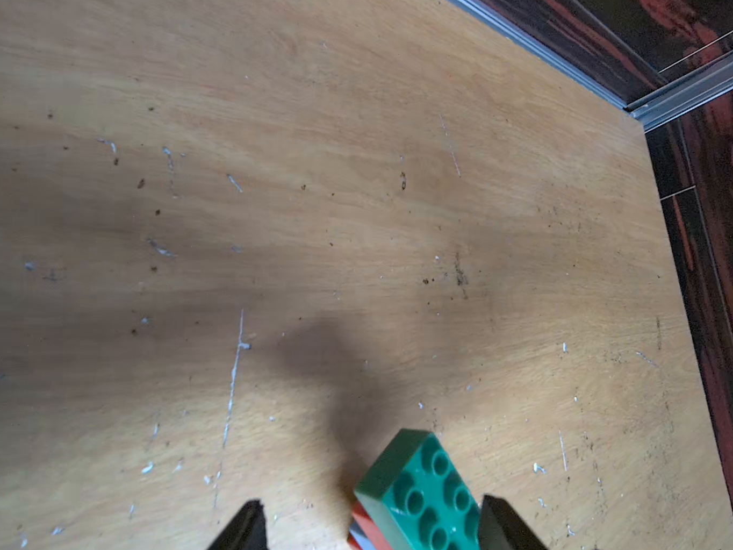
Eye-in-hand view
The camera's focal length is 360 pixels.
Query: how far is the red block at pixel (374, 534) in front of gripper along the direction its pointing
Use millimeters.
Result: about 34 millimeters
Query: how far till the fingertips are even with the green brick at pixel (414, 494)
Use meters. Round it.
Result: about 0.03 meters
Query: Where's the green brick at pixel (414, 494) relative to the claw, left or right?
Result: right
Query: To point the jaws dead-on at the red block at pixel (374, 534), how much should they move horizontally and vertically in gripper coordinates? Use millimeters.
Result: right by 4 millimeters and down by 59 millimeters
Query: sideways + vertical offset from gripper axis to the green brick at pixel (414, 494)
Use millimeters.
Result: right by 18 millimeters and down by 28 millimeters
